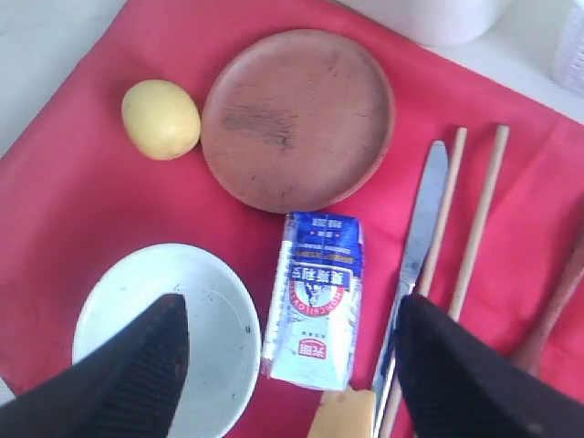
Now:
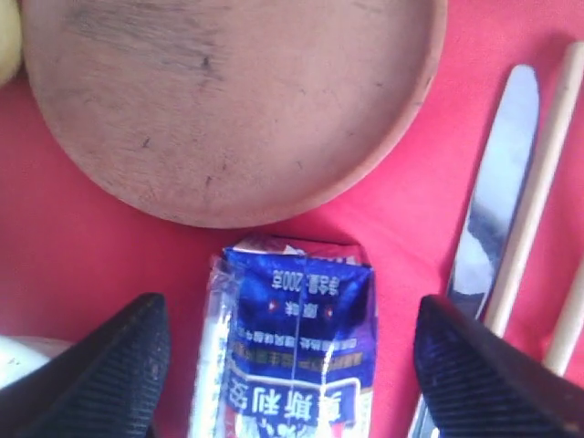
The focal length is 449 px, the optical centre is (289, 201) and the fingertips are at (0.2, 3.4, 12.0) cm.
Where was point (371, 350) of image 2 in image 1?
[358, 259]
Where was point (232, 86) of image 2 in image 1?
[296, 150]
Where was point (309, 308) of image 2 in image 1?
[328, 233]
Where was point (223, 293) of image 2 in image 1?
[290, 227]
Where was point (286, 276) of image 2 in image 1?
[319, 220]
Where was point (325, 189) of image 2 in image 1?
[339, 194]
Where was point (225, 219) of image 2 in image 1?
[291, 209]
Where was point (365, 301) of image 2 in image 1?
[354, 232]
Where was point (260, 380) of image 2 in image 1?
[306, 265]
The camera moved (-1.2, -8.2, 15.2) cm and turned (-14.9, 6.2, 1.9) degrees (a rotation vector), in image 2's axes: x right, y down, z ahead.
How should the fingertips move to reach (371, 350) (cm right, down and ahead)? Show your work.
In image 1: (358, 259)
Lens distortion: small
With the camera's turn undone = (358, 259) rotated by (14.9, -6.2, -1.9) degrees = (309, 140)
Parallax in y = 140 - 350 = -210 px
Pixels from centre = 140 - 201 = -61 px
Depth = (focal length × move down - pixels from centre × move ahead) / parallax = (449 × (-8.2) - (-61) × 15.2) / (-210) = (-3681.8 - (-927.2)) / (-210) = -2754.6 / (-210) = 13.1 cm
Right of the camera = (x - centre x) × depth / focal length = (371 - 289) × 13.1 / 449 = 2.4 cm
Down from the camera = (y - centre y) × depth / focal length = (350 - 201) × 13.1 / 449 = 4.3 cm
From the fingertips = (right, down, depth) - fingertips = (2.4, 4.3, 13.1) - (0.2, 3.4, 12.0) = (2.2, 0.9, 1.1) cm
Is that point where the fingertips would close? maybe
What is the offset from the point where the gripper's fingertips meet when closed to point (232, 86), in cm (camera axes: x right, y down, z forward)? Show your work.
In image 1: (296, 150)
Lens distortion: small
With the camera's turn undone = (296, 150) rotated by (14.9, -6.2, -1.9) degrees = (242, 25)
Parallax in y = 25 - 86 = -61 px
Pixels from centre = 25 - 201 = -176 px
Depth = (focal length × move down - pixels from centre × move ahead) / parallax = (449 × (-8.2) - (-176) × 15.2) / (-61) = (-3681.8 - (-2675.2)) / (-61) = -1006.6 / (-61) = 16.5 cm
Right of the camera = (x - centre x) × depth / focal length = (232 - 289) × 16.5 / 449 = -2.1 cm
Down from the camera = (y - centre y) × depth / focal length = (86 - 201) × 16.5 / 449 = -4.2 cm
From the fingertips = (right, down, depth) - fingertips = (-2.1, -4.2, 16.5) - (0.2, 3.4, 12.0) = (-2.3, -7.6, 4.5) cm
Is that point where the fingertips would close? no
